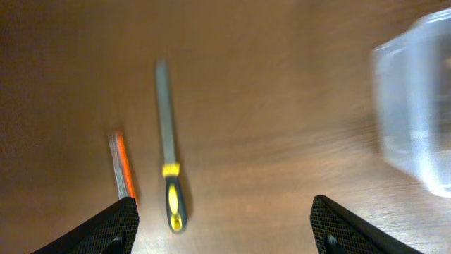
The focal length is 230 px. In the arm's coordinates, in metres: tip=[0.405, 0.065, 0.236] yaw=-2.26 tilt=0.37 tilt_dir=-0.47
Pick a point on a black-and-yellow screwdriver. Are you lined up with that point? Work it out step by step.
Black-and-yellow screwdriver: pixel (176, 208)
Where the gripper would land: (239, 134)
Gap right in the image ≈ -0.090 m
Gap up in the image ≈ -0.111 m
Image right, in the arm's axes = (cos(yaw), sin(yaw)) = (cos(-2.26), sin(-2.26)) = (-0.636, -0.772)
Image up, in the arm's axes = (-sin(yaw), cos(yaw)) = (0.772, -0.636)
Move = gap right × image right + gap up × image up = -0.090 × (-0.636, -0.772) + (-0.111) × (0.772, -0.636) = (-0.028, 0.140) m
New position = tip + move = (0.405, 0.065) + (-0.028, 0.140) = (0.377, 0.205) m
Distance to move = √((-0.028)² + 0.140²) = 0.143 m
Lined up (within 0.02 m)? 0.143 ≥ 0.02, so no
